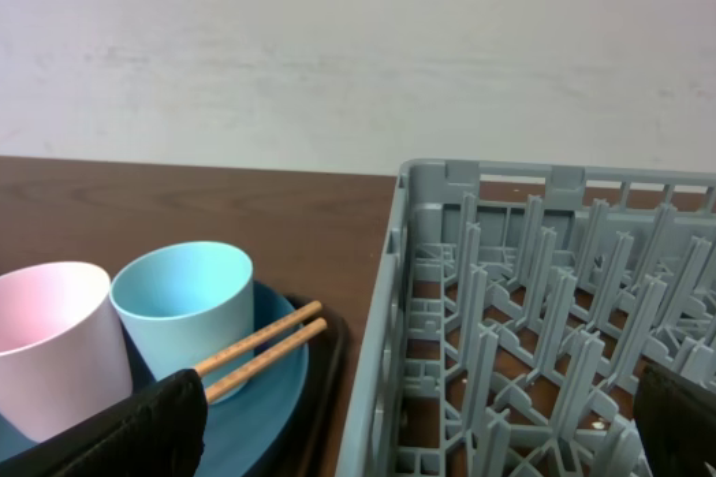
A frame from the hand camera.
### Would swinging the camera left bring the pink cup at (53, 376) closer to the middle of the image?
Yes.

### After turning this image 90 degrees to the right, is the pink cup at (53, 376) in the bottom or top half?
Top.

